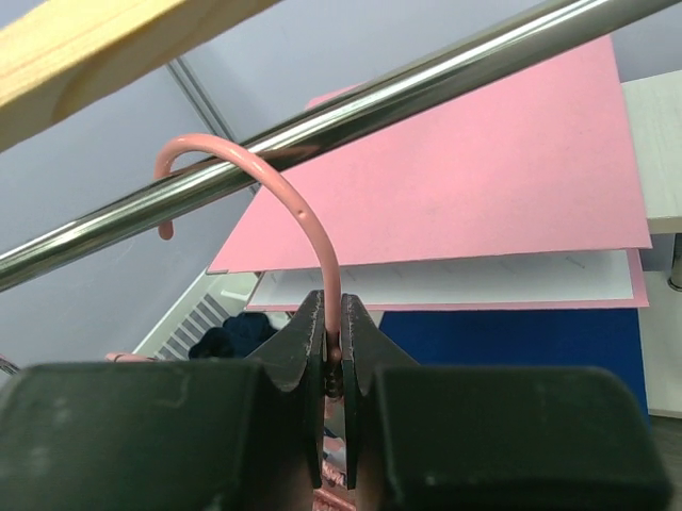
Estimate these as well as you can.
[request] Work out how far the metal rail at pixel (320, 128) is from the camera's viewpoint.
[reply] approx. 9 centimeters
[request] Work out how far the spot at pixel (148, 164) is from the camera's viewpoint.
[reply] approx. 77 centimeters
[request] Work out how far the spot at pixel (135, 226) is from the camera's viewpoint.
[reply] approx. 10 centimeters
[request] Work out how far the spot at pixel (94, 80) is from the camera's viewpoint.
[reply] approx. 8 centimeters
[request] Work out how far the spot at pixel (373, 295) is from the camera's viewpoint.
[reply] approx. 34 centimeters
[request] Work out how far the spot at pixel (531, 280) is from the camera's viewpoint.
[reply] approx. 28 centimeters
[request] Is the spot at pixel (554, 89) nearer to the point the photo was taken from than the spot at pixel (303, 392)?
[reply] no
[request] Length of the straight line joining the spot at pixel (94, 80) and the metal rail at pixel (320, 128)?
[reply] approx. 4 centimeters
